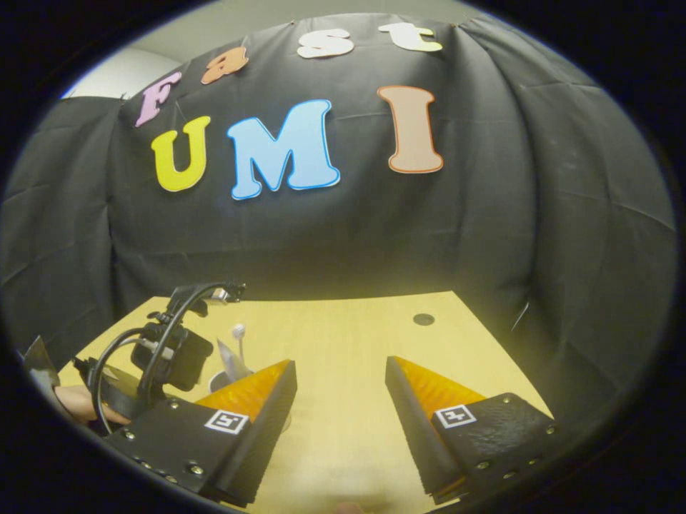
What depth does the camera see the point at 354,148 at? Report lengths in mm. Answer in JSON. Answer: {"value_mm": 534}
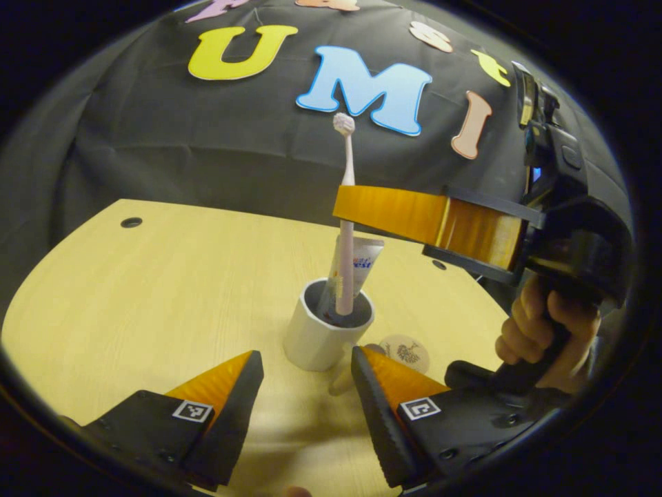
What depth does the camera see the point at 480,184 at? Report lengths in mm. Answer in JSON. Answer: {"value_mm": 685}
